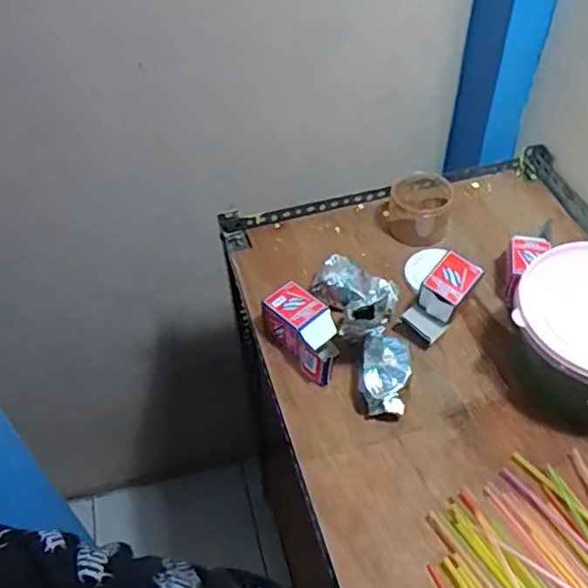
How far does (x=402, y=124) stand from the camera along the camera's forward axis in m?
1.24

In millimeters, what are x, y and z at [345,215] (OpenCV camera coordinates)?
(78, -118, 945)

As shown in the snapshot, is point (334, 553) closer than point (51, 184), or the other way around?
point (334, 553)

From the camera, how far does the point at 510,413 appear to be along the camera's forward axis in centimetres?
71.5

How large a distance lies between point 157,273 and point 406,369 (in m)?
0.73

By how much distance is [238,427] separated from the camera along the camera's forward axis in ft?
5.18

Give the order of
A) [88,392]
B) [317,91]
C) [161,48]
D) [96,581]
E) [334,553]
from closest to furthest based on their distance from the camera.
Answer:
1. [96,581]
2. [334,553]
3. [161,48]
4. [317,91]
5. [88,392]

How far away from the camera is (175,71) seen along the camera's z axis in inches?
37.71

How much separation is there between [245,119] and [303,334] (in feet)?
1.72

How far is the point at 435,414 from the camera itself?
0.71 metres

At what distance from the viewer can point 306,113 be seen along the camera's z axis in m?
1.15

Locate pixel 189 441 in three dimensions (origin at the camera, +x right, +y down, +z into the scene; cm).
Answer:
(-26.4, 37.4, 158.8)

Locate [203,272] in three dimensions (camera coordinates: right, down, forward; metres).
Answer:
(-0.193, -0.046, 1.339)

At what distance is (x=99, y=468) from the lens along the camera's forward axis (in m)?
1.57

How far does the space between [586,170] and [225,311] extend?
77.0 centimetres

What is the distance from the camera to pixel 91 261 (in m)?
1.24

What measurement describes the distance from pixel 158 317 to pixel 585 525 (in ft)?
3.13

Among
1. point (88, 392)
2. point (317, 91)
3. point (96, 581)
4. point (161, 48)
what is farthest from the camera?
point (88, 392)

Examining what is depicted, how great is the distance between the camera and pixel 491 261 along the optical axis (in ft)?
2.86

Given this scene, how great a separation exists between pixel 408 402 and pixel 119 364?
0.88 meters

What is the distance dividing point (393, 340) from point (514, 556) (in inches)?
10.06

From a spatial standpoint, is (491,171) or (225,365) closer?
(491,171)

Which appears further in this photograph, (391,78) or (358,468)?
(391,78)
